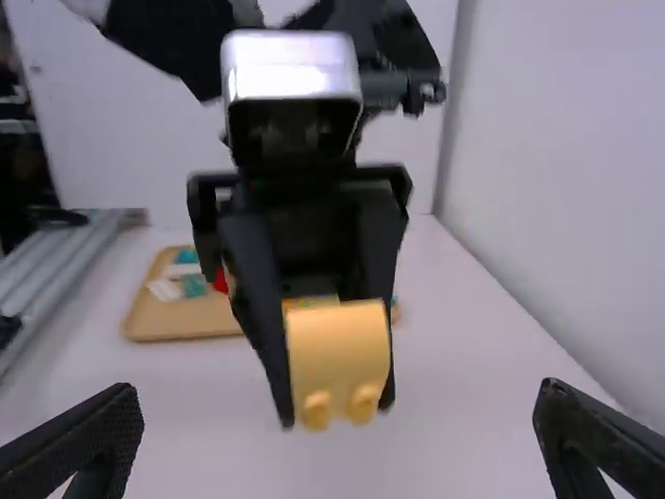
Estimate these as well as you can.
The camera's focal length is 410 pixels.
Operator: how much distance between gripper fingers and the yellow block
Robot: 0.030 m.
